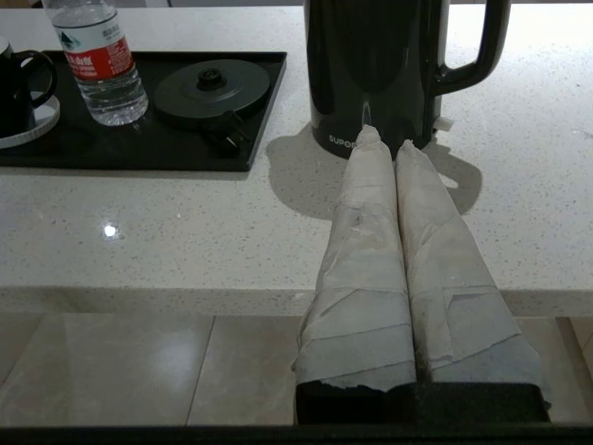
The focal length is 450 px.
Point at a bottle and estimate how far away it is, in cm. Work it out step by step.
Location: (78, 4)
Opposite edges: (59, 38), (116, 14)
Size in pixels = sqrt((116 - 59)^2 + (38 - 14)^2) = 62 px
True size ≈ 5.9 cm
Distance = focal length * true size / size in pixels = 450 * 5.9 / 62 = 42.8 cm
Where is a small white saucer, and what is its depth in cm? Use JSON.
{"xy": [47, 113], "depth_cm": 51.7}
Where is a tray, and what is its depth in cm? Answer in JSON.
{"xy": [142, 146], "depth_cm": 48.9}
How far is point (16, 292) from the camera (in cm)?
36.2
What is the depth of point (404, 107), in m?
0.43
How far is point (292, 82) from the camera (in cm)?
58.6
